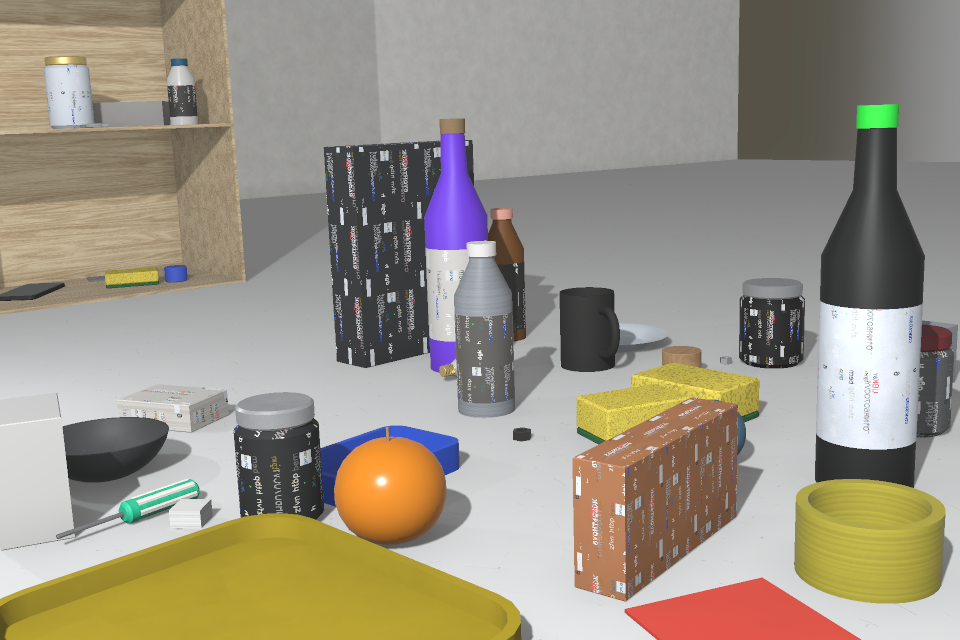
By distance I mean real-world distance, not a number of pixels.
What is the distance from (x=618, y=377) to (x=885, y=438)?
0.437m

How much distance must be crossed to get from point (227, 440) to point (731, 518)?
0.499m

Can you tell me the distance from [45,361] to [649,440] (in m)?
0.995

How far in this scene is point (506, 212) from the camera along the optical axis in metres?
1.410

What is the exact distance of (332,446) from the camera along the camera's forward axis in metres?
0.916

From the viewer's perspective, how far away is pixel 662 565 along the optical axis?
696 mm

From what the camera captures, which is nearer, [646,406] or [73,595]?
[73,595]

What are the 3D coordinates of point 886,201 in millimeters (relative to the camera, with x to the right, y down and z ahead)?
(307, -89, 793)

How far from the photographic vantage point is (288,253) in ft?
8.134

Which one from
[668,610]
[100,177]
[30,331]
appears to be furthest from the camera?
[100,177]

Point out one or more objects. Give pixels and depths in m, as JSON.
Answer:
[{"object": "bowl", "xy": [109, 441], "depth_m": 0.982}, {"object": "box", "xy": [381, 247], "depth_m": 1.300}]

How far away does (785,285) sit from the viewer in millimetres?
1220

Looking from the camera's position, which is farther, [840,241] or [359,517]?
[840,241]

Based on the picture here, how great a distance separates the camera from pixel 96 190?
2137 millimetres

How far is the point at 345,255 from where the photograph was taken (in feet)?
4.255

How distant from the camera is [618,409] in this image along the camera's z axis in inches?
37.64

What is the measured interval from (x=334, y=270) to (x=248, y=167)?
3159 millimetres

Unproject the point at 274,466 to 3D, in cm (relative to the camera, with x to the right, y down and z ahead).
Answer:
(-15.2, 10.8, 77.5)
